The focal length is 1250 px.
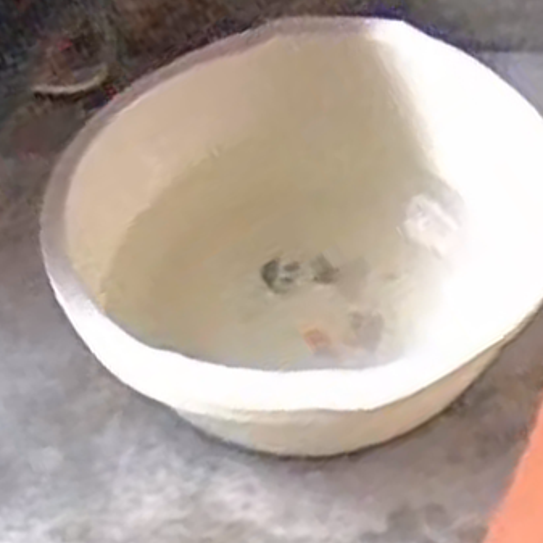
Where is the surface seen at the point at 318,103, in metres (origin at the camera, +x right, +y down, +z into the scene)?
(0.042, -0.151, 1.121)

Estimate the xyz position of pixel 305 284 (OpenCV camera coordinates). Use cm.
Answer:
(2.9, 1.1, 109.4)

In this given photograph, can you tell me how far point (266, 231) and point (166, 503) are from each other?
0.825 ft

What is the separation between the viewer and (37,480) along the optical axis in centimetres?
104.1

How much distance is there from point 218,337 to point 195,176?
0.468 feet

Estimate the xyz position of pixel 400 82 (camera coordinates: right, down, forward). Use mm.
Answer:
(116, -170, 1129)

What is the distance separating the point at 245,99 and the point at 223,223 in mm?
115

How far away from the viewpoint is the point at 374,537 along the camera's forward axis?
38.59 inches

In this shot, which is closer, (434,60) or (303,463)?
(303,463)

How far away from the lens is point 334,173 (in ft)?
3.655

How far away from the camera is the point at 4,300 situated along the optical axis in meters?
1.141

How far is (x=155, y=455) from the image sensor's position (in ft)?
3.424

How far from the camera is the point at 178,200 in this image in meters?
1.084

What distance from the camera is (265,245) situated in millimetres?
1100

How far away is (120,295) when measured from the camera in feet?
3.465

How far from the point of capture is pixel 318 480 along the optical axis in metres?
1.011

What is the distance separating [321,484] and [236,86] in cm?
35.6

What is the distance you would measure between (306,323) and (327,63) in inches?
9.31

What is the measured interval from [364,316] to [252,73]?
0.239m
